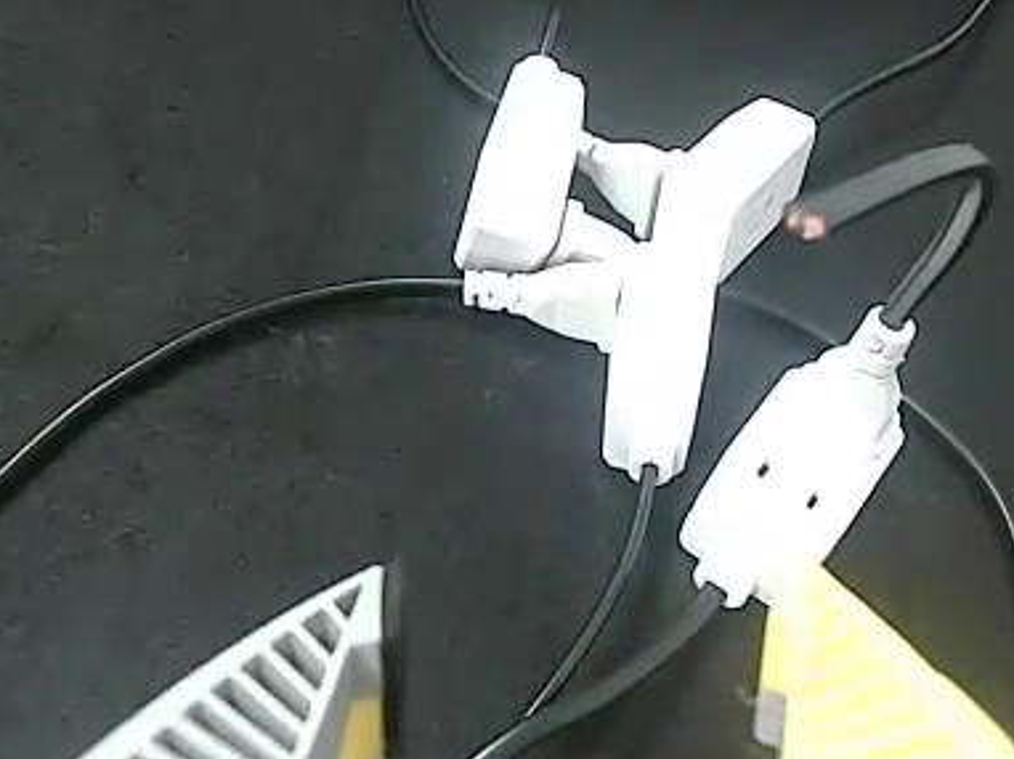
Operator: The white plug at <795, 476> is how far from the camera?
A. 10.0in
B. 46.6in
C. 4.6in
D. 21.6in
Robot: A
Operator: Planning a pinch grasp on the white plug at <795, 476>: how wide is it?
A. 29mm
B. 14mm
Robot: A
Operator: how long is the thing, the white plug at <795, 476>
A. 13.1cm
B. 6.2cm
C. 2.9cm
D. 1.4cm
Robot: B
